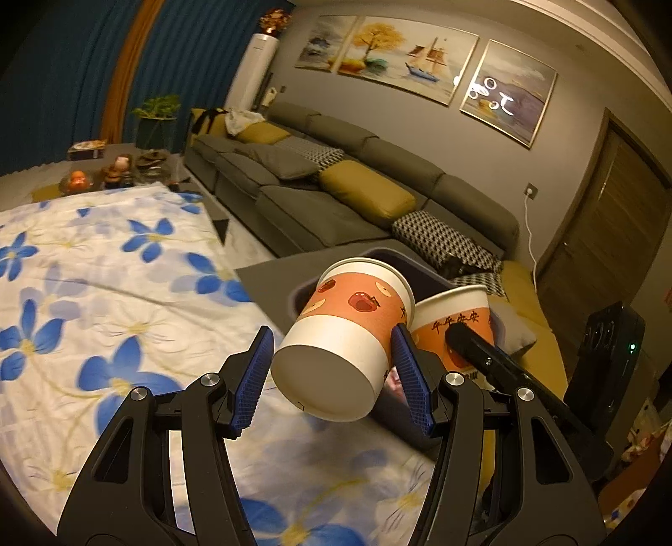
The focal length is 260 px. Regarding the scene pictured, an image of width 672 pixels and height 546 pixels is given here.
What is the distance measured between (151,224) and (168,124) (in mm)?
913

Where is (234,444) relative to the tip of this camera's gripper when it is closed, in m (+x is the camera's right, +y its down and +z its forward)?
(-0.073, 0.096, 0.015)

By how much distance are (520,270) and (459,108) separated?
1.241 meters

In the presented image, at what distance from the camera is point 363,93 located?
1.904 metres

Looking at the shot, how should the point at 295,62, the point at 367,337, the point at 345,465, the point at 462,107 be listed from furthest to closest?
the point at 295,62, the point at 462,107, the point at 345,465, the point at 367,337

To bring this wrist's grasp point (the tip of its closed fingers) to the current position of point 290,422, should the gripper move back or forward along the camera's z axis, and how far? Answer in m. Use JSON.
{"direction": "forward", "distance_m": 0.050}

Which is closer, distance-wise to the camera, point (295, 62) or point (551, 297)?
point (551, 297)

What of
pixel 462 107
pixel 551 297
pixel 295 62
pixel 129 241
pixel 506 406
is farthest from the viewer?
pixel 295 62

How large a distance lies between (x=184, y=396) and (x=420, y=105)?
2.189 metres

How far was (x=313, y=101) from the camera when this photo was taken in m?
2.241

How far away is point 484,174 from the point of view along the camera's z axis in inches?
58.96

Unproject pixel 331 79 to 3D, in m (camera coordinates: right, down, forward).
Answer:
(-0.014, -1.870, 2.050)

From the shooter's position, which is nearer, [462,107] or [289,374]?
[289,374]

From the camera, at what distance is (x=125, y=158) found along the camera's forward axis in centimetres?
80.1

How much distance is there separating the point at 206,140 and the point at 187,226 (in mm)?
2039

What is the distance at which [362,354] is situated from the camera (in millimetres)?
100

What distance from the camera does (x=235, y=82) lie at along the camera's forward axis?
7.538 ft

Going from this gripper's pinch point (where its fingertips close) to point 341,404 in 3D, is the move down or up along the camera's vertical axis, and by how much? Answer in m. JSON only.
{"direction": "down", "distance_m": 0.030}

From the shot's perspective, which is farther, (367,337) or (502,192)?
(502,192)

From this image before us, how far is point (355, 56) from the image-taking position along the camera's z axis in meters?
1.829

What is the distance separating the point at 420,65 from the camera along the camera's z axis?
152.6 cm

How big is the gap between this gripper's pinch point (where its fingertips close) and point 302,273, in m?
0.656

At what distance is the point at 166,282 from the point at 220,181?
1729 millimetres

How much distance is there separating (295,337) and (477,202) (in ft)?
5.502

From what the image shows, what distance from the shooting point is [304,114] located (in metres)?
2.119

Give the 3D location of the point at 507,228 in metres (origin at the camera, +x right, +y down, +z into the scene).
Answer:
(1.101, -0.245, 1.330)

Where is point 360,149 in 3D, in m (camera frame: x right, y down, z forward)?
(0.216, -0.908, 1.823)
